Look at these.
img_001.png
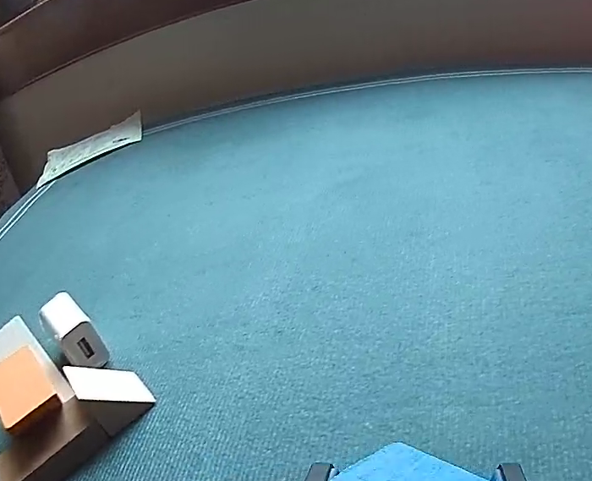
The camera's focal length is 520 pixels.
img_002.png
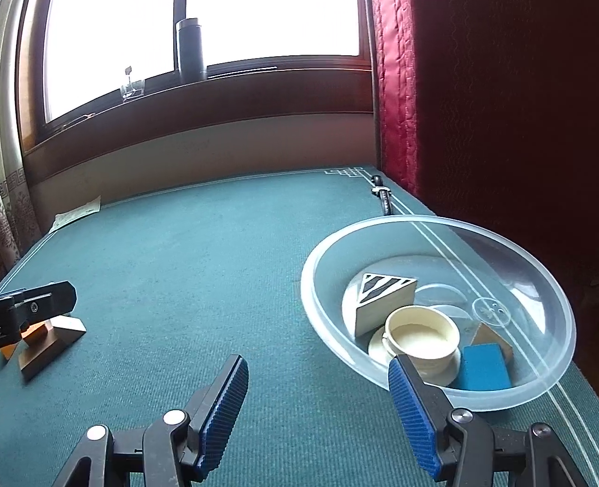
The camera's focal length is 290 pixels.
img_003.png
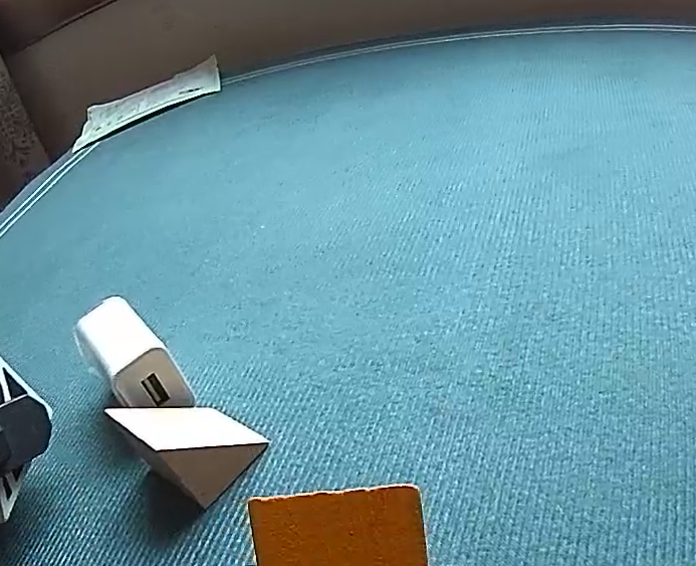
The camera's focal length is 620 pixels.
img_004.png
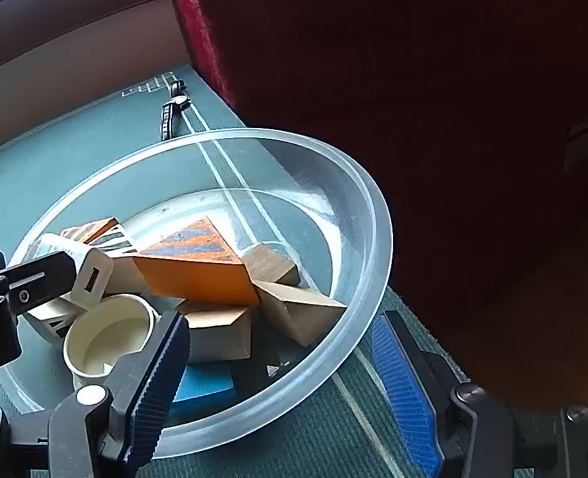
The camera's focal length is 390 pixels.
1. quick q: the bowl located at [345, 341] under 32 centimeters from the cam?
yes
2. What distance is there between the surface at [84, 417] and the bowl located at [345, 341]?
Just about 9.3 centimeters.
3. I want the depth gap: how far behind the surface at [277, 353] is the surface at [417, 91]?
About 33.8 centimeters further away.
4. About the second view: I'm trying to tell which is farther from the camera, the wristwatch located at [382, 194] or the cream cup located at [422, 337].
The wristwatch is farther.
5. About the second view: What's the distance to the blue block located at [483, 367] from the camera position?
Estimated at 13.7 centimeters.
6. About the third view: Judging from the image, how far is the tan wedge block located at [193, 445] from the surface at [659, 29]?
Around 45.1 centimeters.
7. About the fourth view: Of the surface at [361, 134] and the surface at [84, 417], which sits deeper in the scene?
It's the surface at [361, 134].
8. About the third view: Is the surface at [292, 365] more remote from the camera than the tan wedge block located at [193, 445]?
yes
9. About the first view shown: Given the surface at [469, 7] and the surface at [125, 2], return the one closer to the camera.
I'd say the surface at [469, 7].
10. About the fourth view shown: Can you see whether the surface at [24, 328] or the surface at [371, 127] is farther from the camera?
The surface at [371, 127], I'd say.
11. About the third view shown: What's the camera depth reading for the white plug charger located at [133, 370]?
That's 17.5 centimeters.
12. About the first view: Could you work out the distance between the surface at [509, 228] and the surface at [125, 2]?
Just about 61.7 centimeters.
